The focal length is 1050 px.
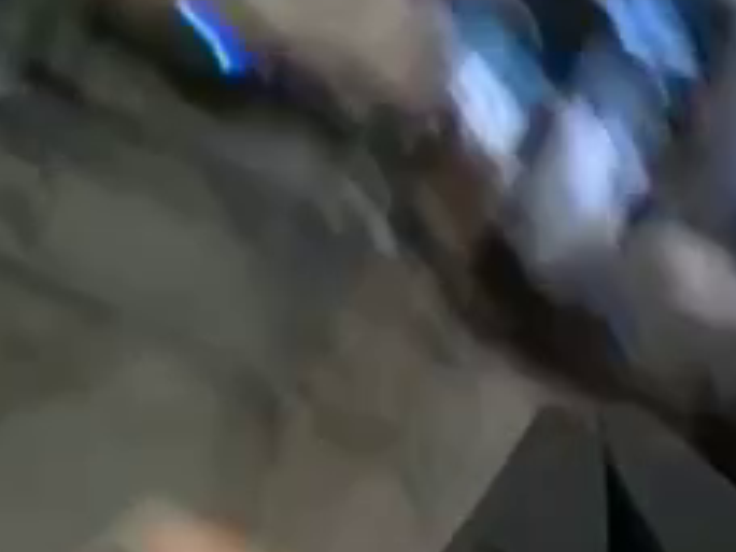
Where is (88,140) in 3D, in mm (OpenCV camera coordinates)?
(-827, -409, 3304)

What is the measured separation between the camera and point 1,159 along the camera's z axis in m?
3.360

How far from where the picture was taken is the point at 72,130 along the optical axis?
331.6 centimetres

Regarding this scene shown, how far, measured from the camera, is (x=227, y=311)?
10.291 ft

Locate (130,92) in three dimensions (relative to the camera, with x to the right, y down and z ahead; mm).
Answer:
(-690, -547, 3239)

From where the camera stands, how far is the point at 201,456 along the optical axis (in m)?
2.576

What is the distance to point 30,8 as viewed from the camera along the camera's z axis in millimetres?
3278

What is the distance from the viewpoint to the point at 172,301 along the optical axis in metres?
3.172

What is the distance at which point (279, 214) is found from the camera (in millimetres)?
3140

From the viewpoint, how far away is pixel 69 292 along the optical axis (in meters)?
3.142

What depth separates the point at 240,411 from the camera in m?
2.812
